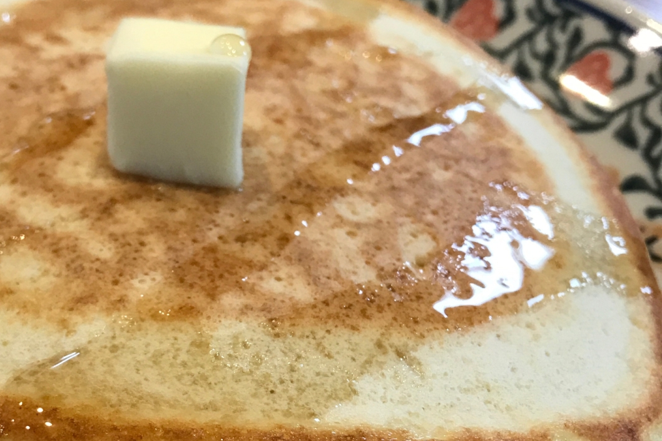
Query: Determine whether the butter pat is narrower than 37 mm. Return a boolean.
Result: True
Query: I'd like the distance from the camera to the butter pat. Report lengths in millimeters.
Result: 198 mm
